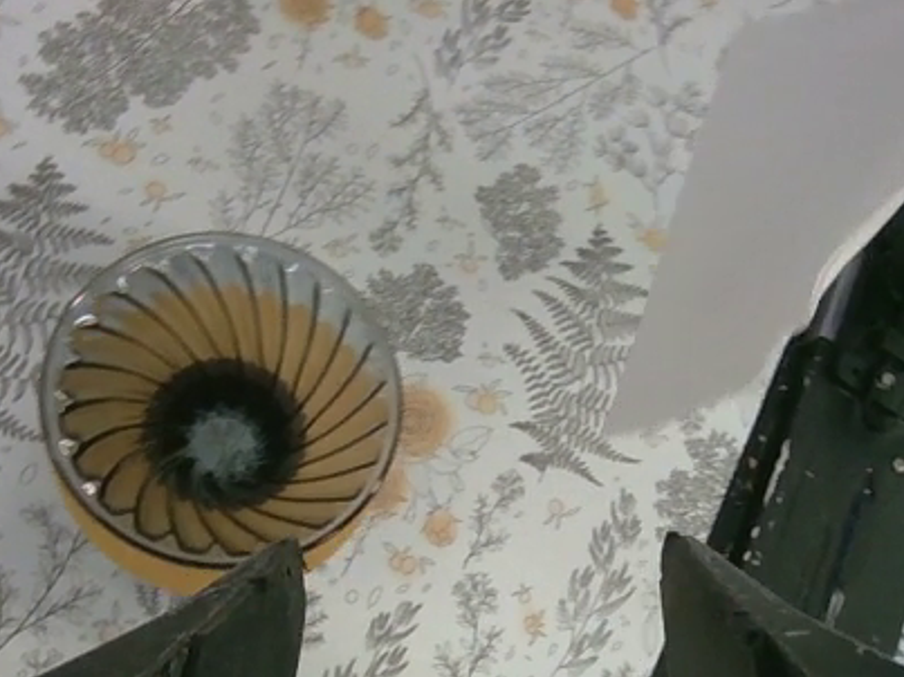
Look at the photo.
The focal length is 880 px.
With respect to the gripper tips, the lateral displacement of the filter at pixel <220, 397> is 0.101 meters left.
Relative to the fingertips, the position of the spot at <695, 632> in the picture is lower.
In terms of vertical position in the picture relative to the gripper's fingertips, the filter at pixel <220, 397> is further up.
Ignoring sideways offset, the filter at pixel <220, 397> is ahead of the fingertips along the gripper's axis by 0.152 meters.
